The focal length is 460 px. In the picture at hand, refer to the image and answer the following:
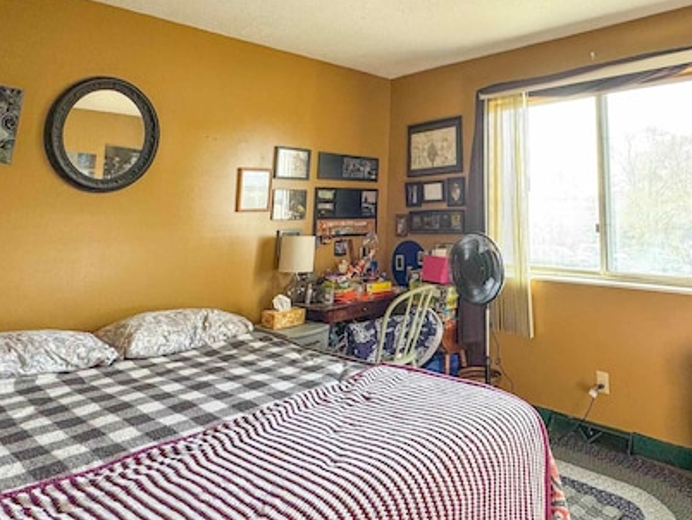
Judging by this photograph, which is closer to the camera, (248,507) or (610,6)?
(248,507)

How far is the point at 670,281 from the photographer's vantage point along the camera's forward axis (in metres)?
2.31

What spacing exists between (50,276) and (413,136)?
8.13ft

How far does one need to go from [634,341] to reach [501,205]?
1163mm

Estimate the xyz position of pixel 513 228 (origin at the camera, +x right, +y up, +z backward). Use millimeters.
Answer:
(1125, 210, -2916)

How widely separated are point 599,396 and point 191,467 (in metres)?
2.28

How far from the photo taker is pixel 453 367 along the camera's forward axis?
323 centimetres

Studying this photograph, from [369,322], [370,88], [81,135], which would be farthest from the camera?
[370,88]

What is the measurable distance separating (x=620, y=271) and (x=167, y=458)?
2442mm

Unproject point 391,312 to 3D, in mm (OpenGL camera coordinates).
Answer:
(327, -341, -3053)

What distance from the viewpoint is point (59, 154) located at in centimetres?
256

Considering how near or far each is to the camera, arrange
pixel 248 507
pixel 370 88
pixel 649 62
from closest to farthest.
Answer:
pixel 248 507 < pixel 649 62 < pixel 370 88

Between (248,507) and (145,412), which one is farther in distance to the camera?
(145,412)

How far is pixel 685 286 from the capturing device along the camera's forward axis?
2.25m

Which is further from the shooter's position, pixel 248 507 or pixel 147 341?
pixel 147 341

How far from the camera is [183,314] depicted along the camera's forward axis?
2696 millimetres

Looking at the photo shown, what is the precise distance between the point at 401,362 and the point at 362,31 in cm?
204

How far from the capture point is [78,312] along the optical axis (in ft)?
8.76

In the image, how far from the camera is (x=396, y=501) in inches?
45.0

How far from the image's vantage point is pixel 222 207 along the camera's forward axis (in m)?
3.09

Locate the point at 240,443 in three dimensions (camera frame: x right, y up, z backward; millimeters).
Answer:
(-290, -534, -1461)

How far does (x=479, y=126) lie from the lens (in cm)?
306

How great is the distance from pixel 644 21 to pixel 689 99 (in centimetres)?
51
